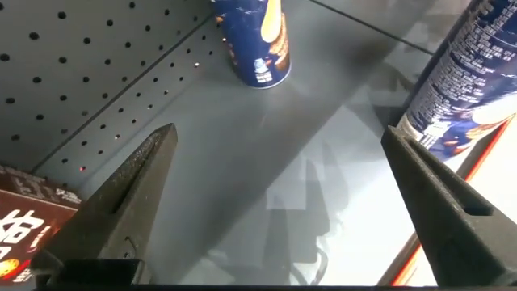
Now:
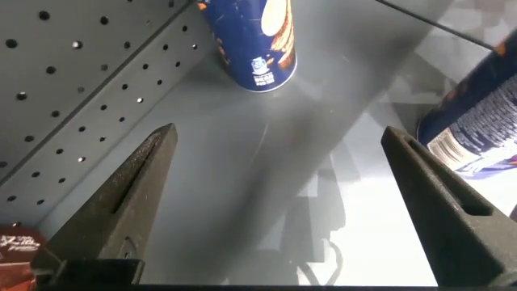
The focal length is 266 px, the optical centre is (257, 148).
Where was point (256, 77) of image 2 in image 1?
[257, 75]
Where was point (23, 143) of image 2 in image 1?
[79, 116]
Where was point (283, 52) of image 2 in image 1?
[279, 56]
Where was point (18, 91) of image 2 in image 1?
[84, 76]
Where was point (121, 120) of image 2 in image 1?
[149, 107]
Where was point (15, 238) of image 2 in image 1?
[65, 192]
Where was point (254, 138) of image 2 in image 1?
[255, 123]
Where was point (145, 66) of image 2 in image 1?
[172, 65]
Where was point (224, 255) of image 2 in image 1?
[227, 210]
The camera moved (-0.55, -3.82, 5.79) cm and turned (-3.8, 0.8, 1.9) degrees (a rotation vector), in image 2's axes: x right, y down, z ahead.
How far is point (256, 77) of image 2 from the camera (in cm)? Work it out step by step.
Same point in image 1: (257, 75)
Lens distortion: small
Corrected for the turn = (257, 75) rotated by (3.8, -0.8, -1.9) degrees = (250, 56)
Parallax in y = 56 − 77 = -21 px
Pixels from centre = 56 − 148 = -92 px
Depth = (focal length × move down − pixels from centre × move ahead) / parallax = (266 × (-3.82) − (-92) × 5.79) / (-21) = (-1016.12 − (-532.68)) / (-21) = -483.44 / (-21) = 23.0 cm
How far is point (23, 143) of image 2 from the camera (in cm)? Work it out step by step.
Same point in image 1: (79, 116)
Lens distortion: small
Corrected for the turn = (79, 116) rotated by (3.8, -0.8, -1.9) degrees = (71, 104)
Parallax in x = 71 − 23 = 48 px
Pixels from centre = 71 − 257 = -186 px
Depth = (focal length × move right − pixels from centre × move ahead) / parallax = (266 × (-0.55) − (-186) × 5.79) / 48 = (-146.3 − (-1076.94)) / 48 = 930.64 / 48 = 19.4 cm
